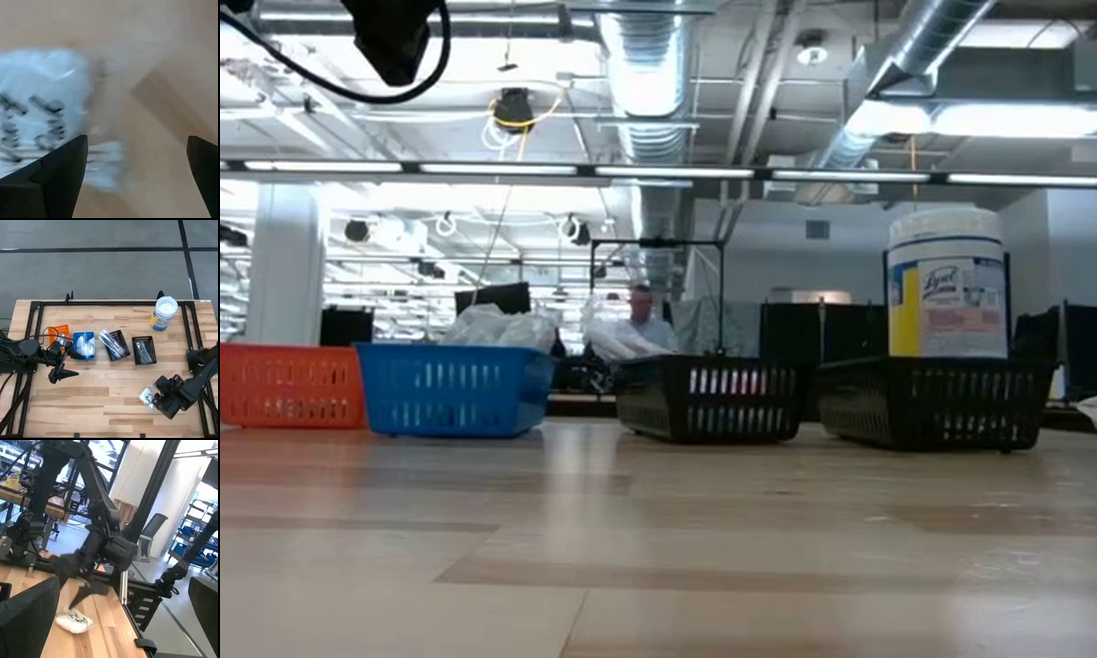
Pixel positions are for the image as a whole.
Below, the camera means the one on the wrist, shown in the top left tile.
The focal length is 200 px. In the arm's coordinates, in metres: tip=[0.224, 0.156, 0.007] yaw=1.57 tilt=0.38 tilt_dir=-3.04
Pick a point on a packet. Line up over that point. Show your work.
Packet: at (22, 115)
Spot straight below the gripper: (136, 139)
Error right in the image ≈ -0.064 m
Error up in the image ≈ 0.015 m
Image right, in the arm's axes = (cos(yaw), sin(yaw)) = (cos(1.57), sin(1.57)) = (0.001, 1.000)
Image up, in the arm's axes = (-sin(yaw), cos(yaw)) = (-1.000, 0.001)
Move = error right × image right + error up × image up = -0.064 × (0.001, 1.000) + 0.015 × (-1.000, 0.001) = (-0.015, -0.064) m
Goal = tip + move = (0.224, 0.156) + (-0.015, -0.064) = (0.209, 0.092) m
Length of the move = √((-0.015)² + (-0.064)²) = 0.066 m
Lined up to begin with (within 0.02 m)? 0.066 ≥ 0.02, so no
